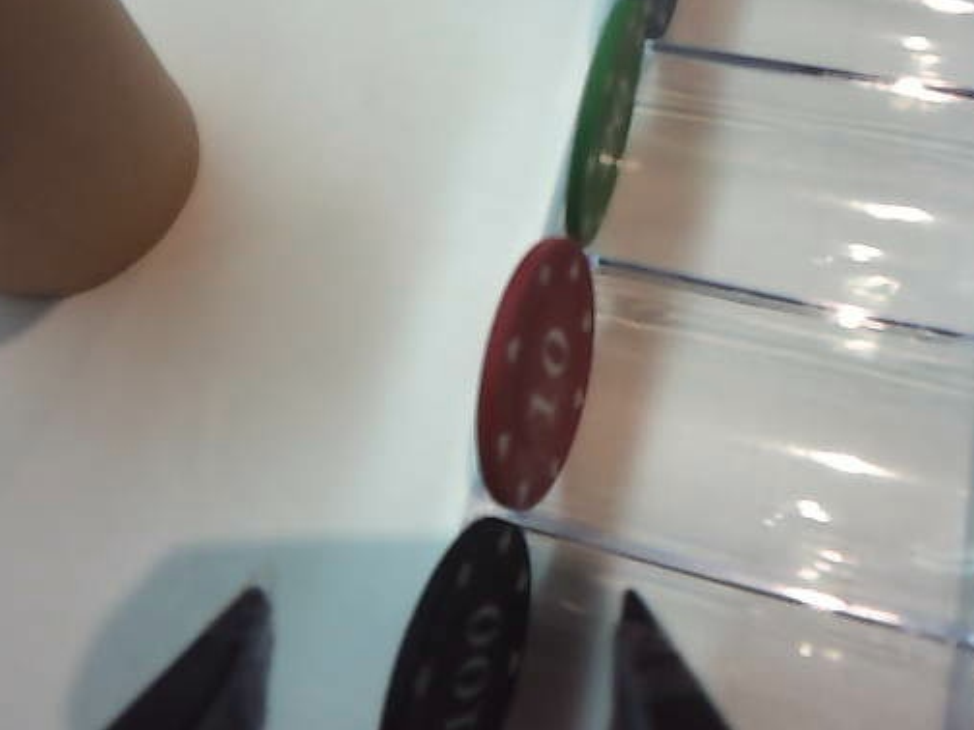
the black chip at pixel x=460, y=634 relative offset (hand frame) (centimetres; use signs: + is left and up and forward):
(-0.2, -0.8, +0.5)
